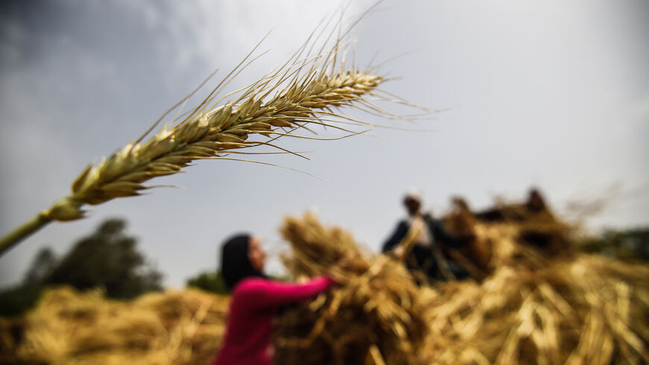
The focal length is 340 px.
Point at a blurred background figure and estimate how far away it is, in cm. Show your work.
Position in the image: (424, 243)
Endpoints: (403, 200), (446, 279)
Size in the image = sqrt((446 - 403)^2 + (279 - 200)^2) = 90 px
True size ≈ 81.5 cm
Depth = focal length * true size / size in the image = 340 * 81.5 / 90 = 307.9 cm
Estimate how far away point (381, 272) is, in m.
2.140
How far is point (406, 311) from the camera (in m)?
2.025
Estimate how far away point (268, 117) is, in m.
0.976
